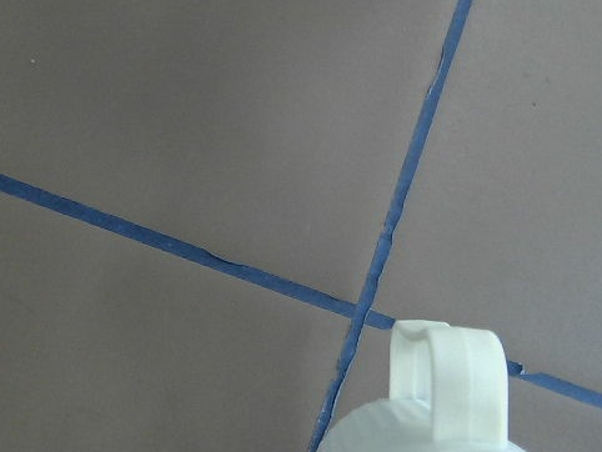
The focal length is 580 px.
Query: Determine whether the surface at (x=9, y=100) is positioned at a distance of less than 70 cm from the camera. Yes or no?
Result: Yes.
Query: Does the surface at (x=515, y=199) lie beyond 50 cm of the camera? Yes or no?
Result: No.
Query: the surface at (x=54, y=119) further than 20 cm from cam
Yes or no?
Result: Yes.
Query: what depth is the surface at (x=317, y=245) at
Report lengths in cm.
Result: Looks like 39.0 cm.
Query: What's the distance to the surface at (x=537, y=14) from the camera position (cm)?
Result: Its depth is about 43.3 cm.
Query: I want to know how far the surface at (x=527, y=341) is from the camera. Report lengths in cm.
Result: Around 41.2 cm.
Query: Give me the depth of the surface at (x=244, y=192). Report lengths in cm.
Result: Somewhere near 38.3 cm.
